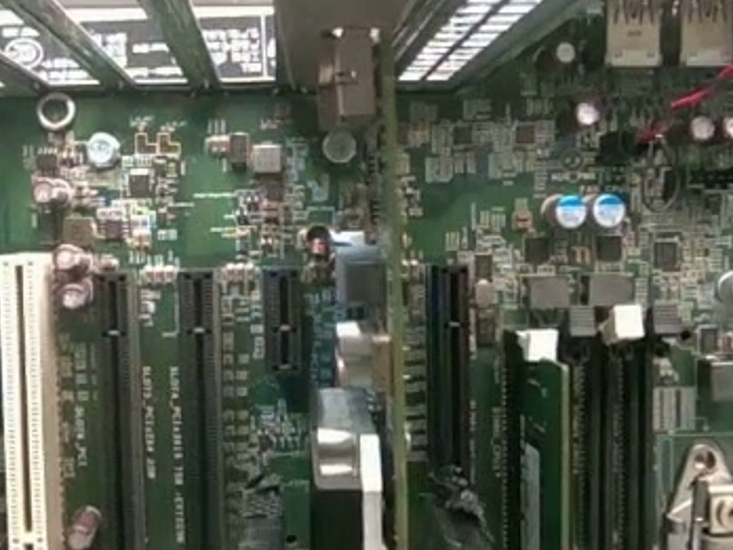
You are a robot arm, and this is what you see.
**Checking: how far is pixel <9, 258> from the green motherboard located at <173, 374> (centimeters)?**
4.8cm

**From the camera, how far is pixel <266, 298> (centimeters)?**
20.5cm

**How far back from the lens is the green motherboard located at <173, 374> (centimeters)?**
20.5cm

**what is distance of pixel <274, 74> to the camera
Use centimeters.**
19.4cm

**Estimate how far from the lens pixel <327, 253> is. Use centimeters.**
20.7cm

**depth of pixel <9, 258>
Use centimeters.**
18.8cm

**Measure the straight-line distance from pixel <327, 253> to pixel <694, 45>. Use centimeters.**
10.0cm

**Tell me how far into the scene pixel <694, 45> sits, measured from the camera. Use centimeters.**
19.9cm

